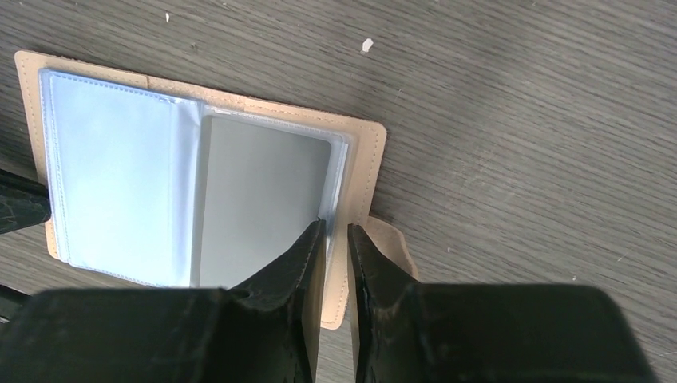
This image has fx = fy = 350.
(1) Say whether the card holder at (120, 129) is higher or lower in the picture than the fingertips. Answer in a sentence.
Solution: In the picture, the card holder at (120, 129) appears higher than the fingertips.
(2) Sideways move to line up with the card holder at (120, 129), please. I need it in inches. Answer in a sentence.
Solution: Measured left/right from the fingertips, the card holder at (120, 129) sits 3.6 inches to the left.
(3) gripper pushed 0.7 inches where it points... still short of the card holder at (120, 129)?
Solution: yes
